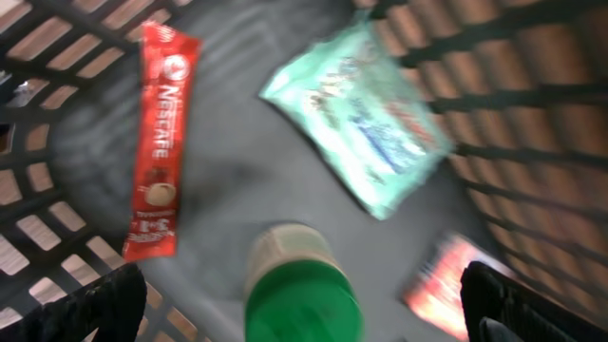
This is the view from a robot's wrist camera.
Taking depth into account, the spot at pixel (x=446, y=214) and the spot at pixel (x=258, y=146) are 6 inches apart.
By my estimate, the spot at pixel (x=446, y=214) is 10 inches from the camera.
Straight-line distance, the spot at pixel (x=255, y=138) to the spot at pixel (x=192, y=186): 2 inches.
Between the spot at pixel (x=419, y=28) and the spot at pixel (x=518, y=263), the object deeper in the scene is the spot at pixel (x=518, y=263).
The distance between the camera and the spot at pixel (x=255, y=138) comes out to 9 inches.
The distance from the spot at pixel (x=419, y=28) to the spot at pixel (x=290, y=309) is 6 inches.
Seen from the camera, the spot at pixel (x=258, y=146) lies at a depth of 9 inches.
